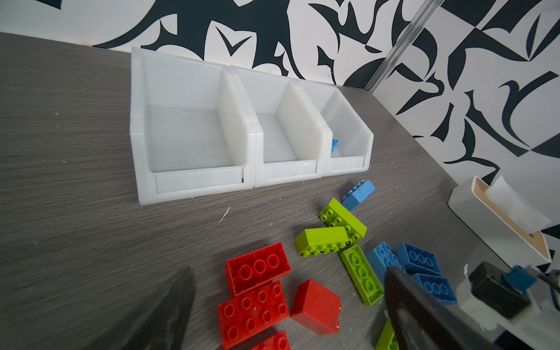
**Question:** What move in the plane at right angles to the fingers makes the tool tip face the blue brick located at (436, 285) head-on?
**Answer:** Right 22.2 cm; down 18.8 cm.

**Question:** How far ahead of the fingertips is the blue lego located at (417, 259), measured along the gripper's pointing direction?
**Answer:** 14.8 cm.

**Question:** How far does the hand need to go straight ahead to be even with the blue brick located at (436, 285)?
**Answer:** 12.1 cm.

**Question:** How far do I shift left or right to line up with the blue lego located at (417, 259)?
**Answer:** Right 20.5 cm.

